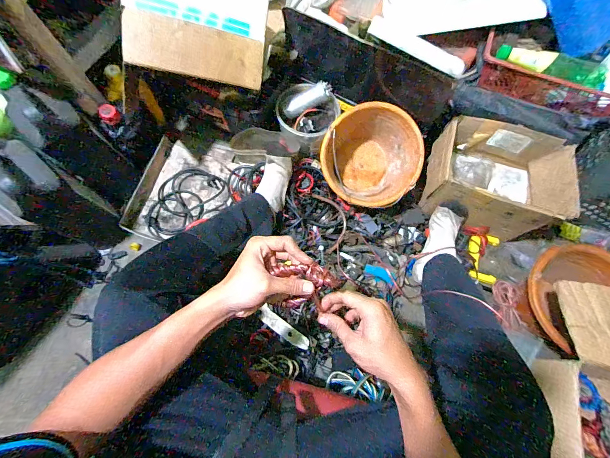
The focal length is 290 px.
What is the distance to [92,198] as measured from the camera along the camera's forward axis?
74.7 centimetres

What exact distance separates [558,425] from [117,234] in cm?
108.0

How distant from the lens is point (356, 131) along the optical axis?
2.636 feet

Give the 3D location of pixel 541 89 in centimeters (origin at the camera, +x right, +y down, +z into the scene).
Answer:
(56.2, -33.2, 70.2)

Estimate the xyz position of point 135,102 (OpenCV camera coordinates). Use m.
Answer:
(-0.444, -0.332, 0.772)

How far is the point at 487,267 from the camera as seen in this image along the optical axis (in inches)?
33.07

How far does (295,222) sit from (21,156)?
59.5 cm

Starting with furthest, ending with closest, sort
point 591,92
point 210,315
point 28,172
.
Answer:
point 591,92
point 28,172
point 210,315

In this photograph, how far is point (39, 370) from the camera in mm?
737

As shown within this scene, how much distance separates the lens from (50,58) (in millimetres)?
611

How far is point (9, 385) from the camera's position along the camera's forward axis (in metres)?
0.72

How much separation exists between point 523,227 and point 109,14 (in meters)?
1.12

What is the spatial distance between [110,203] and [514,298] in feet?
3.58

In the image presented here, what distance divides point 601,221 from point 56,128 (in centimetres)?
130.9

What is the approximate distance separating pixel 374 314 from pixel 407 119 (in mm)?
568

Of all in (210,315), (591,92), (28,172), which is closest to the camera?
(210,315)

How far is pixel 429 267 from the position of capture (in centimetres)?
71.9

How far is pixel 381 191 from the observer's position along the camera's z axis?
80.3 cm

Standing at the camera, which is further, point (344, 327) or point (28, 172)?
point (28, 172)

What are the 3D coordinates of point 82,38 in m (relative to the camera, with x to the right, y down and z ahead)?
(-0.493, -0.423, 0.654)

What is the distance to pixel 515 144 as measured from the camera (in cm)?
76.7

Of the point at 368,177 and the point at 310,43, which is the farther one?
the point at 368,177

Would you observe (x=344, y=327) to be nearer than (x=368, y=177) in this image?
Yes
